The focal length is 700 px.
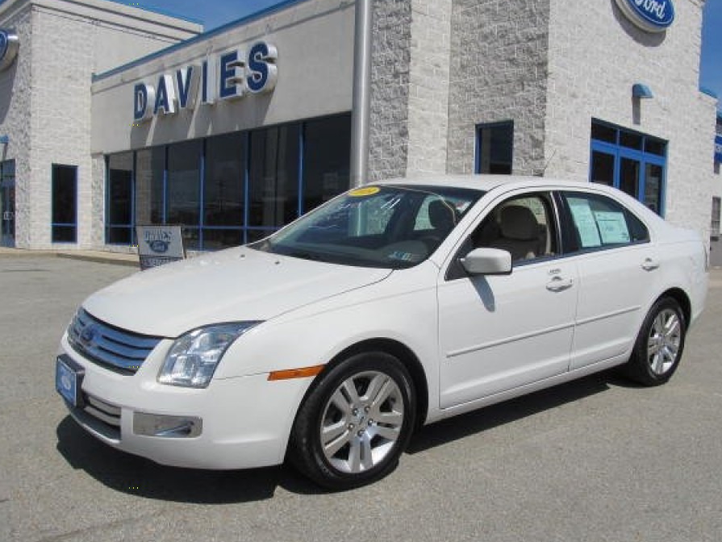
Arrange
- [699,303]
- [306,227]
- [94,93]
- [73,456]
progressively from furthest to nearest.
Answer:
[94,93] > [699,303] > [306,227] > [73,456]

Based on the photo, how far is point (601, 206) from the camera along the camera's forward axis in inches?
206

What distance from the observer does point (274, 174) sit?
49.9 feet

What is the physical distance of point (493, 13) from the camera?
463 inches

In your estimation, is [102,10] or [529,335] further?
[102,10]

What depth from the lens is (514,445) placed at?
4.22 meters

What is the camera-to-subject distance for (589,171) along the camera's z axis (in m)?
12.3

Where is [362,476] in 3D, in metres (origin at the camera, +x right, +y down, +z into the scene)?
(0.01, 1.04, 3.57)

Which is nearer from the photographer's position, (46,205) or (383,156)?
(383,156)

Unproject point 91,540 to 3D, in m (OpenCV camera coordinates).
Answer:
(-1.15, 1.15, 3.03)

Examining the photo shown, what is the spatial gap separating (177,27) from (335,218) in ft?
72.0

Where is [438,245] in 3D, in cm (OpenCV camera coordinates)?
(45, -15, 406)

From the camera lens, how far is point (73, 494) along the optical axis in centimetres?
349

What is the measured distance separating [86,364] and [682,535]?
9.64 feet

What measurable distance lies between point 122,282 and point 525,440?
263 cm

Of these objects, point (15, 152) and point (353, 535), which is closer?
point (353, 535)

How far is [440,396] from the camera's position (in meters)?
3.88

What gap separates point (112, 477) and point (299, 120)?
37.1 feet

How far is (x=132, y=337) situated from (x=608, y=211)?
3.58m

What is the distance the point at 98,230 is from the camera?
2246 cm

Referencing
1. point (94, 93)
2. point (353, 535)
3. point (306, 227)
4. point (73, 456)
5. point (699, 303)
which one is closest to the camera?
point (353, 535)

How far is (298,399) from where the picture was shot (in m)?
3.32

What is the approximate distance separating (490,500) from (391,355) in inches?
34.1
